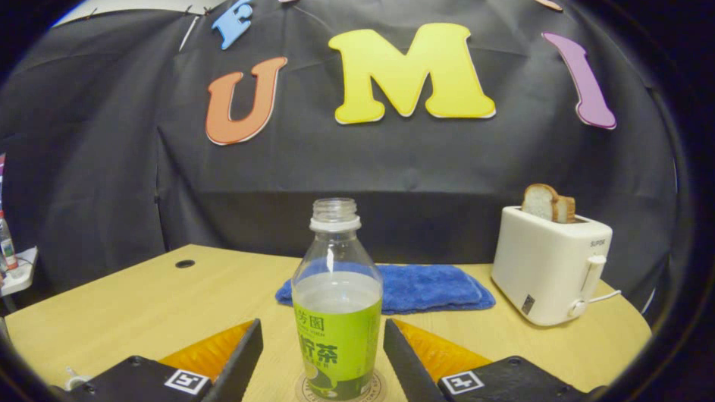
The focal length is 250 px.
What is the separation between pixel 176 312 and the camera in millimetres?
277

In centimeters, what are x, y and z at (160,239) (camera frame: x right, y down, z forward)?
(-87.6, 18.0, 81.1)

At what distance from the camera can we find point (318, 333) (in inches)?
5.10

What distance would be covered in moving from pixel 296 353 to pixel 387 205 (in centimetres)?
36.2

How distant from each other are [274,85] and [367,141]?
1.140ft

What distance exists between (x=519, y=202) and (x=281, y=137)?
57.8 cm

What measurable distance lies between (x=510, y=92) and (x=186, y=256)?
93.7 centimetres

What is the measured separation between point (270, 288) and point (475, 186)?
1.490 ft

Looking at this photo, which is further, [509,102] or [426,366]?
[509,102]

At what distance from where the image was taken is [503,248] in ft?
1.264

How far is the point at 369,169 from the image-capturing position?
514 millimetres

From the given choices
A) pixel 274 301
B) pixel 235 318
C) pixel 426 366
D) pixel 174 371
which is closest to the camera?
pixel 174 371

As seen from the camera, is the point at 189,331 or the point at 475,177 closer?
the point at 189,331

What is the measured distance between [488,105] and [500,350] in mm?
488

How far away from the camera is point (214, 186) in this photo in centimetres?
67.3

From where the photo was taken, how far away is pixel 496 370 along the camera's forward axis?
6.4 centimetres

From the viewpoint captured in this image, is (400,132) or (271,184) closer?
(400,132)

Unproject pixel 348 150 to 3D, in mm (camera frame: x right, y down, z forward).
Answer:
(-18, -126, 526)

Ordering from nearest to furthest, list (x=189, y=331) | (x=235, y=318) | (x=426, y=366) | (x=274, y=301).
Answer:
(x=426, y=366)
(x=189, y=331)
(x=235, y=318)
(x=274, y=301)

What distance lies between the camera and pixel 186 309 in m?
0.293

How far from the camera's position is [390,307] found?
12.91 inches

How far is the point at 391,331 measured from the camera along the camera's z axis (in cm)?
13.3

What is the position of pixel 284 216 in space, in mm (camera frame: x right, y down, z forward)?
(-184, 44, 596)
